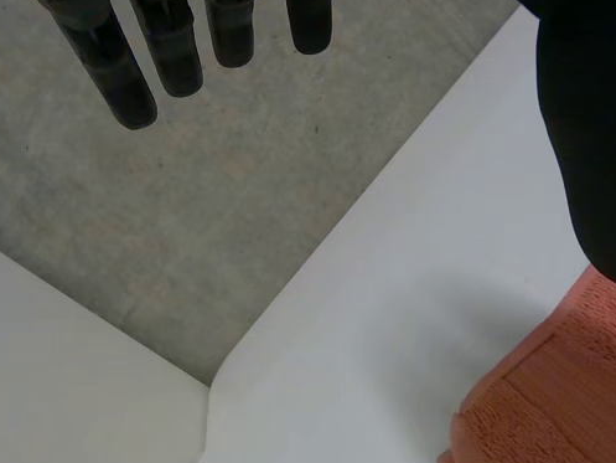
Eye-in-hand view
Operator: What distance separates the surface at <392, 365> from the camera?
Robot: 31.9cm
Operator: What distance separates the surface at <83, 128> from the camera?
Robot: 58.0cm
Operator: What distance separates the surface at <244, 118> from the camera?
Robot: 60.6cm
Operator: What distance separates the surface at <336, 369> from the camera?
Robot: 37.6cm
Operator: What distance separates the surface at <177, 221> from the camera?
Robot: 61.9cm
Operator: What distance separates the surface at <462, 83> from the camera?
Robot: 60.6cm
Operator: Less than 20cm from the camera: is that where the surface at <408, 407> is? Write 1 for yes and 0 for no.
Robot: 0
